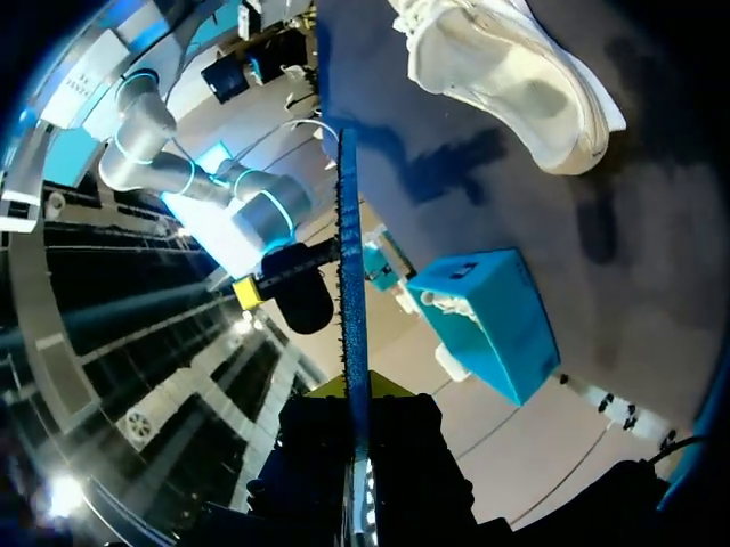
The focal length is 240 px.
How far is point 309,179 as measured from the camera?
2.026 meters

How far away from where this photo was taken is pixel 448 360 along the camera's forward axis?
2.229 metres

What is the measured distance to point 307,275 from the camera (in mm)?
288

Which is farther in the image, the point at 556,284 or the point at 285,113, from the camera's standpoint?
the point at 285,113

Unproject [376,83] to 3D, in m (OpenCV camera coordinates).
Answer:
(0.028, -0.385, 0.359)

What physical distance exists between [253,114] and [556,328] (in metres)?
2.720

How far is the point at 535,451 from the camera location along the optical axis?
1.066 meters

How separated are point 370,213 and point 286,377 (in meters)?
4.801

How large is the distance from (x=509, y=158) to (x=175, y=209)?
6.791ft

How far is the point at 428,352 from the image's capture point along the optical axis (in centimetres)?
249.8

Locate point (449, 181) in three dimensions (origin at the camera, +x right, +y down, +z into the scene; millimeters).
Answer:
(168, -188, 417)

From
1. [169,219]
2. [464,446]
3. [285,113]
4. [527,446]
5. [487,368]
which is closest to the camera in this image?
[487,368]

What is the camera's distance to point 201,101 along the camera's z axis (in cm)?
169.6

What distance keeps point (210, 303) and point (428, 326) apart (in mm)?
4846

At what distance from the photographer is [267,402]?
15.798 feet

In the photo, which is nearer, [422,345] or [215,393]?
[422,345]

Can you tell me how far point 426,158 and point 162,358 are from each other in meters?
5.065

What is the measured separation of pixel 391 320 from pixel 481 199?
2347mm

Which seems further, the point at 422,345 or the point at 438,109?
the point at 422,345

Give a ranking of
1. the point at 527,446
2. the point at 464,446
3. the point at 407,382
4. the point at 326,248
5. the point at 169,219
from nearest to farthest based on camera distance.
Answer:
the point at 326,248 → the point at 527,446 → the point at 464,446 → the point at 407,382 → the point at 169,219

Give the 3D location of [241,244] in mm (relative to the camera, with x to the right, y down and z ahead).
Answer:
(-1023, -295, 1840)

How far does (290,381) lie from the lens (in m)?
5.537

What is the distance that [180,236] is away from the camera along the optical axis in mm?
4829
